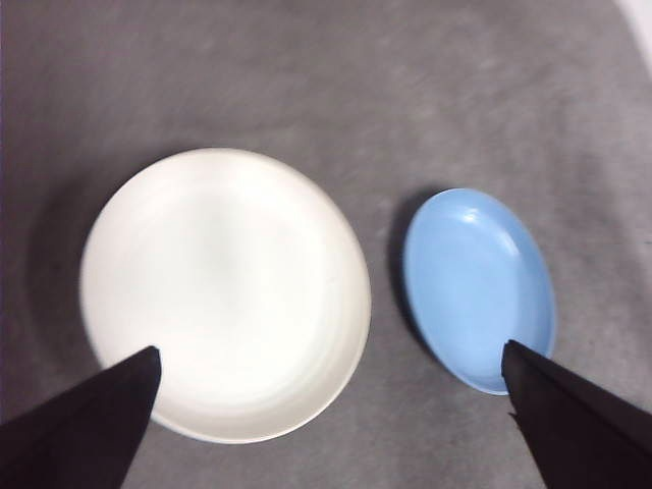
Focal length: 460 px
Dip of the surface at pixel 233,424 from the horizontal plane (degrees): 56
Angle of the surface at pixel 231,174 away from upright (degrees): 37
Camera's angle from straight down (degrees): 35
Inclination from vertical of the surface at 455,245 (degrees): 87
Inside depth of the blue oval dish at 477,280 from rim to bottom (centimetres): 2.0
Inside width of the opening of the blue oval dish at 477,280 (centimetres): 18.8
